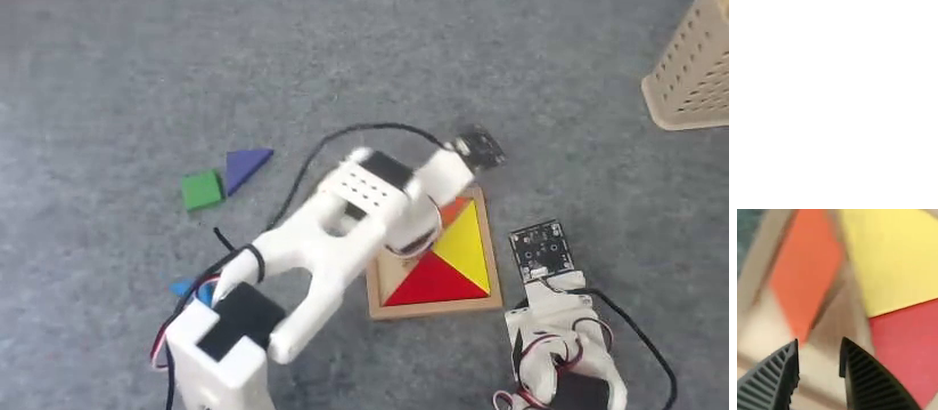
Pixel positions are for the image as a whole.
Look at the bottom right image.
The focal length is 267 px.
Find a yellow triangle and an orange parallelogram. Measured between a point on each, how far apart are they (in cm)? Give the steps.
Yellow triangle: pixel (909, 253), depth ~ 11.2 cm
Orange parallelogram: pixel (806, 264), depth ~ 11.7 cm
Offset across the image ~ 4.3 cm
Depth offset = 11.7 - 11.2 = 0.5 cm
Distance = sqrt(offset across the image**2 + depth offset**2) = sqrt(4.3**2 + 0.5**2) = 4.3 cm
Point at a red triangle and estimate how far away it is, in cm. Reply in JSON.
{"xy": [927, 347], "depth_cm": 12.4}
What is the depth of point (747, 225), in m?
0.117
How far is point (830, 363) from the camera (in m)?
0.133
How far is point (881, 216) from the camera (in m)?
0.108
